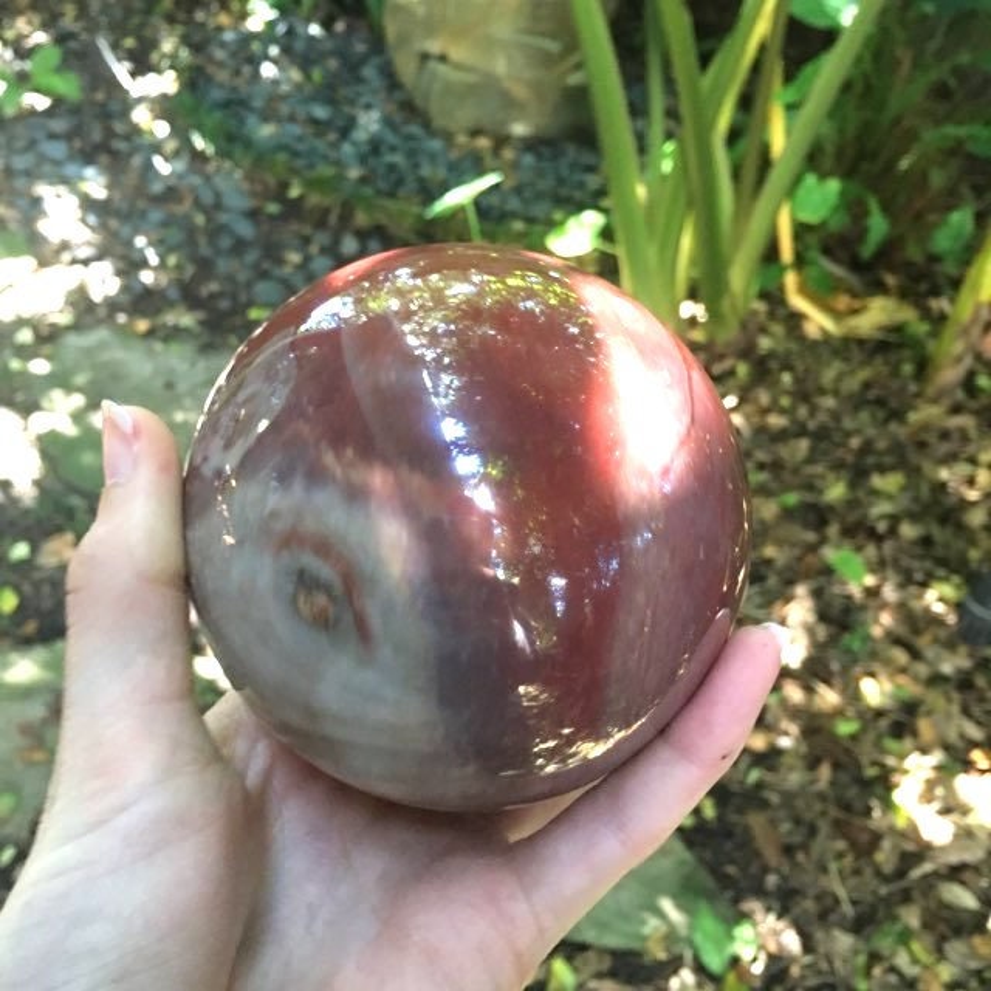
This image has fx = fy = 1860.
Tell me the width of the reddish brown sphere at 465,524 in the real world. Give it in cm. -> approx. 9.4 cm
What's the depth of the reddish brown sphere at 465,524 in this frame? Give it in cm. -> approx. 30.1 cm
